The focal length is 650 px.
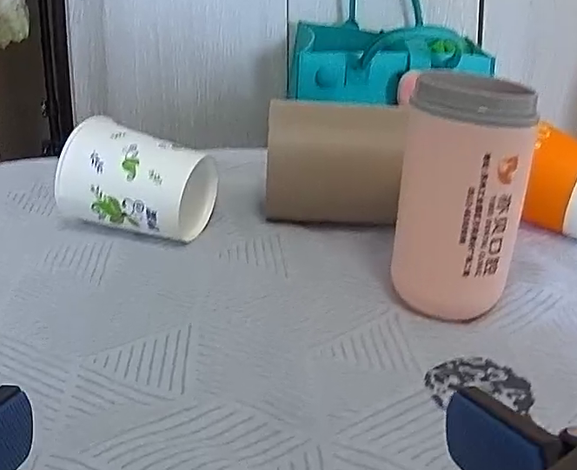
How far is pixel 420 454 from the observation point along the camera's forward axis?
0.739 ft

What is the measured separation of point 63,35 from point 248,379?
0.875 metres

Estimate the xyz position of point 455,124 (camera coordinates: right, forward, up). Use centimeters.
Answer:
(7.3, 27.1, 4.7)

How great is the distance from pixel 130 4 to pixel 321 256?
726 mm

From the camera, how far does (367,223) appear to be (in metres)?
0.406

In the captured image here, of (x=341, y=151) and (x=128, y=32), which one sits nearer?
(x=341, y=151)

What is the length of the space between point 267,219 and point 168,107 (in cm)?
66.1

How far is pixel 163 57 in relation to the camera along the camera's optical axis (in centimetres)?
98.6

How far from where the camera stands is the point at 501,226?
288mm

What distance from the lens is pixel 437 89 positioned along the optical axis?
0.275m

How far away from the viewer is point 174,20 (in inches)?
38.07

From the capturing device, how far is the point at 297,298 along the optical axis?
328mm

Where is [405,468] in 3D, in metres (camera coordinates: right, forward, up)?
(0.043, 0.219, -0.083)

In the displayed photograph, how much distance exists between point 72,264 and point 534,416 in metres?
0.254

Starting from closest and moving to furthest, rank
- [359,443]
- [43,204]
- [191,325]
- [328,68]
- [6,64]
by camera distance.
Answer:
[359,443]
[191,325]
[43,204]
[328,68]
[6,64]

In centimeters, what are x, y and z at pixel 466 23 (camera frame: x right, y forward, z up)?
(31.6, 106.8, 36.7)

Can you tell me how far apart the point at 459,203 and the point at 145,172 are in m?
0.176

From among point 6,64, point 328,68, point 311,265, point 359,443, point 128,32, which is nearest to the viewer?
point 359,443

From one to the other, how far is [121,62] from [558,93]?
0.812 meters

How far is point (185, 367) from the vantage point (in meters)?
0.270

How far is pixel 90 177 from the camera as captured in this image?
1.188ft

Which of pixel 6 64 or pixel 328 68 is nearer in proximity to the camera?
pixel 328 68

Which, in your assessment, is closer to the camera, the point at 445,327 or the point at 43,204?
the point at 445,327
